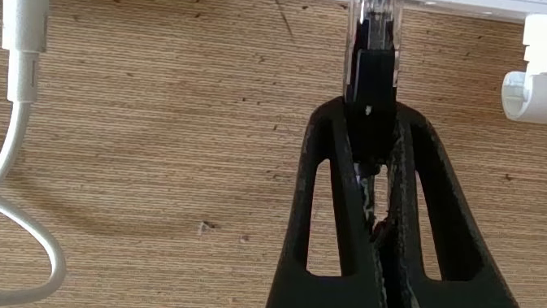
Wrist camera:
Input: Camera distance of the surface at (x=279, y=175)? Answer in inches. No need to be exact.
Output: 6 in
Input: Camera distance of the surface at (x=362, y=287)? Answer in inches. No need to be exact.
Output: 3 in
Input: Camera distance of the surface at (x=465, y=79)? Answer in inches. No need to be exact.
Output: 6 in
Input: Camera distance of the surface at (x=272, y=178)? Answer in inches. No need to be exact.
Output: 6 in
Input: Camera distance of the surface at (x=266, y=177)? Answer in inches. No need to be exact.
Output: 6 in
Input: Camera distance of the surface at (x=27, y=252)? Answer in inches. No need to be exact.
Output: 6 in
